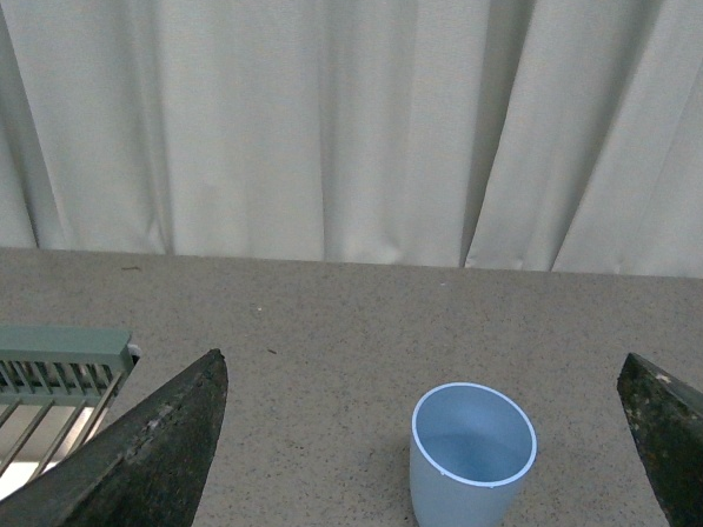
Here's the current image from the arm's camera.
Along the gripper's forward direction, how far do the fingertips have left to the cup at (472, 438) in cm? That'd be 16.5cm.
Seen from my wrist camera, is the cup at (472, 438) above or below my line, and how far in cm? Nudge it 20.9cm down.
In this picture, the cup at (472, 438) is left of the gripper or right? Confirmed: right.
